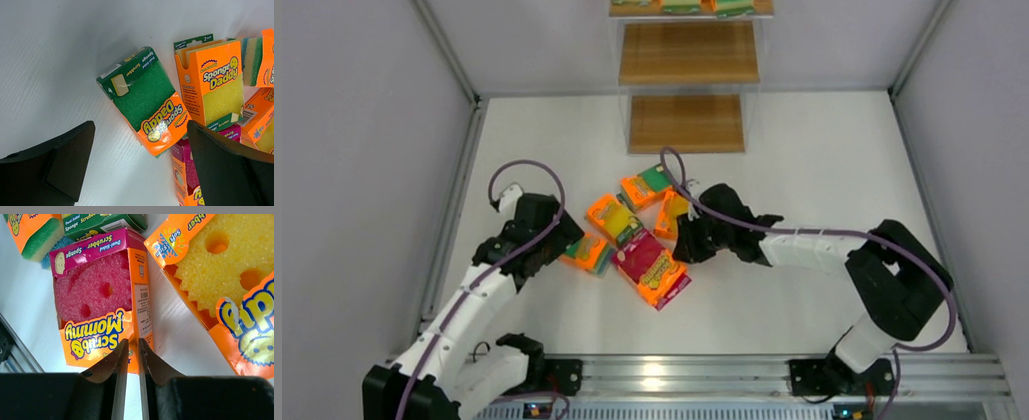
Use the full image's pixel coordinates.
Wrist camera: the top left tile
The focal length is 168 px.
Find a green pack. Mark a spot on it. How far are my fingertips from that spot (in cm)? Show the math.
Where the fingertips would meet: pixel (140, 124), depth ≈ 14.9 cm
Green pack: pixel (145, 95), depth ≈ 19.3 cm
Forward = object depth - fingertip depth = 19.3 - 14.9 = 4.4 cm
Right of the fingertips ≈ 0.7 cm
Down from the fingertips ≈ -2.9 cm
Straight-line distance = sqrt(forward^2 + right^2 + down^2) = sqrt(4.4^2 + 0.7^2 + (-2.9)^2) = 5.3 cm
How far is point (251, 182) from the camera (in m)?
0.062
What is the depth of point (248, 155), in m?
0.072
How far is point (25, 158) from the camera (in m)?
0.067
